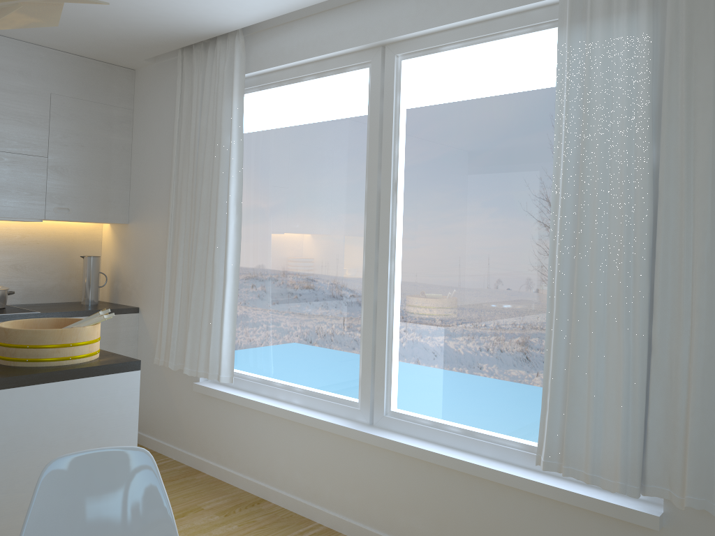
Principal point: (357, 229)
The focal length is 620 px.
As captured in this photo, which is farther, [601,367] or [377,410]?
[377,410]

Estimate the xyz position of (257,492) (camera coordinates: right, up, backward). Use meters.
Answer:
(-0.57, -1.50, -3.51)

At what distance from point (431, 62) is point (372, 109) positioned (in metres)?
0.39

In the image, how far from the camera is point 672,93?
213cm

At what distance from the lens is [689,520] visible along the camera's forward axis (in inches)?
82.5

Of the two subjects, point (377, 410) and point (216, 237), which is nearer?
point (377, 410)

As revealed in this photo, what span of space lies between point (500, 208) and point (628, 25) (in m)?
0.88

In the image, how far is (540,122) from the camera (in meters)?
2.61

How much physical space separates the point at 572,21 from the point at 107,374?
88.4 inches

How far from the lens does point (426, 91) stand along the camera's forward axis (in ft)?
9.82

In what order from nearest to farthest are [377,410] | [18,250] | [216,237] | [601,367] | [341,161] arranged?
[601,367] < [377,410] < [341,161] < [216,237] < [18,250]

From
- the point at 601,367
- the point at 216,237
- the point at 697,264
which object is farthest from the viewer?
the point at 216,237

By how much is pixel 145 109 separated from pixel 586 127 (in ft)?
10.8

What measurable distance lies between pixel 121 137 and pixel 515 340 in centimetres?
327

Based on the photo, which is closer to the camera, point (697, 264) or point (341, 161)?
point (697, 264)

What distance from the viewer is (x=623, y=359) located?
2.13 m

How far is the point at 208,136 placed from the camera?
3.84m

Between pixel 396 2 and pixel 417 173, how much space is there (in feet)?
2.77

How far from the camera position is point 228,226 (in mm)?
3681

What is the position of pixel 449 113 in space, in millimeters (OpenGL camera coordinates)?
(432, 544, -2904)

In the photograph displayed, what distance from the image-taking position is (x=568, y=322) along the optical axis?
7.68 feet

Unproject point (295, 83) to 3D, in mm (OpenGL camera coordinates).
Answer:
(-363, 845, -3585)

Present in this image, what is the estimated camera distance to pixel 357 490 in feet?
9.99
